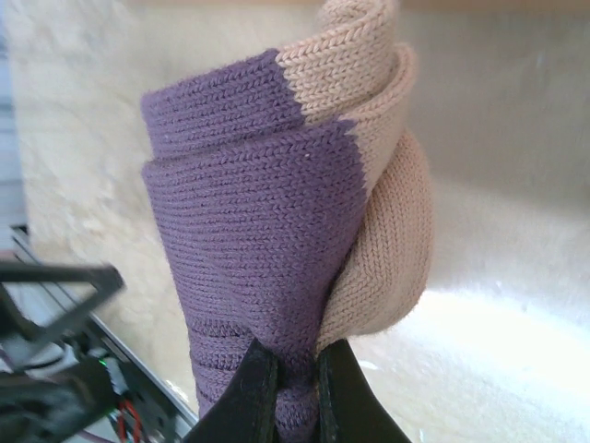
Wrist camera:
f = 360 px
The straight-line distance between the rolled sock at (266,213) and the surface at (188,361) is 26.2 centimetres.
As far as I can tell, the surface at (188,361) is 29.1 centimetres from the camera.
As the crow flies, the surface at (457,93) to the surface at (127,407) is 38.8 centimetres.
The range from the camera to the surface at (457,93) is 13.3 centimetres.
Between the surface at (491,293) and the rolled sock at (266,213), the one more in the foreground is the rolled sock at (266,213).
